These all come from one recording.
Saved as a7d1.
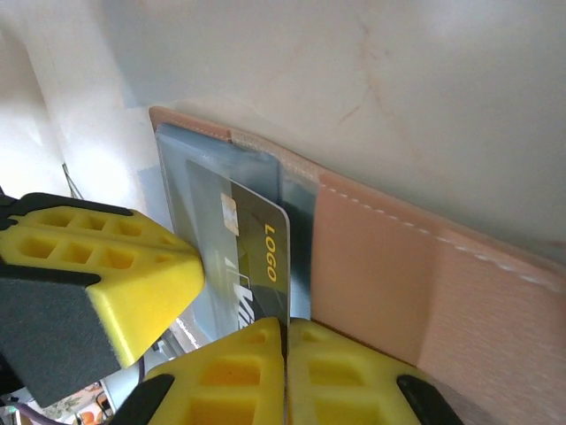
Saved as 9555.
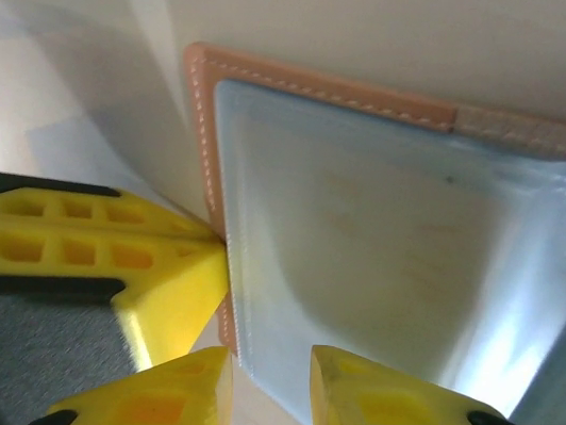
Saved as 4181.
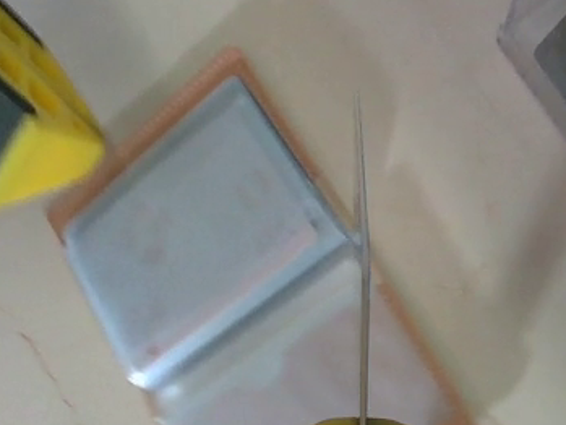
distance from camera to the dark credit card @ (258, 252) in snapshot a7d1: 91 mm.
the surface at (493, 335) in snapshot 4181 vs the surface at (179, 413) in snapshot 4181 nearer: The surface at (493, 335) in snapshot 4181.
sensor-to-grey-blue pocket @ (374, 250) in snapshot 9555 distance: 75 mm.
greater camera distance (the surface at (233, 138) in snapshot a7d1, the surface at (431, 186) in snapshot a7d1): The surface at (233, 138) in snapshot a7d1.
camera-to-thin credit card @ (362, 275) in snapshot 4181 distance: 203 mm.
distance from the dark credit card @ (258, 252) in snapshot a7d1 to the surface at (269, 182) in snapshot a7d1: 19 mm.
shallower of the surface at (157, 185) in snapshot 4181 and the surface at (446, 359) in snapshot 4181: The surface at (446, 359) in snapshot 4181.
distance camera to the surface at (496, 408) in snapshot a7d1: 61 mm.
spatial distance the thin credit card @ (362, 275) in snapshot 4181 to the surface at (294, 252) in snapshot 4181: 23 mm.
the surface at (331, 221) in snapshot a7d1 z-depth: 78 mm.
